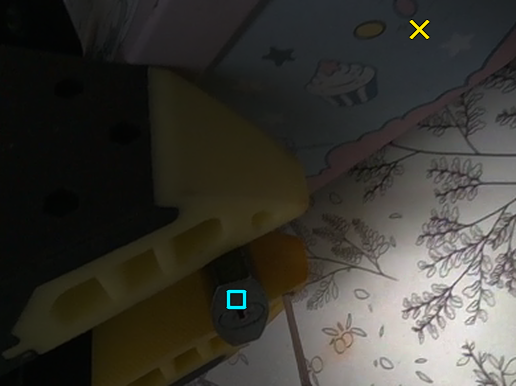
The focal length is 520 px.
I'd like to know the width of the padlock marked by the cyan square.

1.3cm

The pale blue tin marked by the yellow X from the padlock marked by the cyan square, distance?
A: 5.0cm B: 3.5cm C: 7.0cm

C

